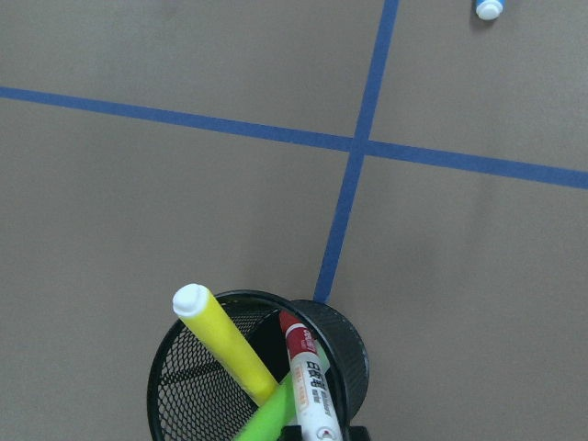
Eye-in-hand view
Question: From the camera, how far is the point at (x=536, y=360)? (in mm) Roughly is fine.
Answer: 232 mm from the camera.

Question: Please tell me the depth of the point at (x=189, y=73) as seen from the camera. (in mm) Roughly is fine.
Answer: Around 330 mm.

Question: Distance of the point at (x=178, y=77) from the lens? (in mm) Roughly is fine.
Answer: About 332 mm from the camera.

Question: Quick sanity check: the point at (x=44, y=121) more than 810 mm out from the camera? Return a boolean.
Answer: false

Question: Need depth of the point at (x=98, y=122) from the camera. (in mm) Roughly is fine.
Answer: The depth is 347 mm.

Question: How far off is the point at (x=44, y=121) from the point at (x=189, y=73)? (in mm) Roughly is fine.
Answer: 140 mm

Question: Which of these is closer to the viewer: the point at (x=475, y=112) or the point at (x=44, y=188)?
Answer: Closer: the point at (x=475, y=112)

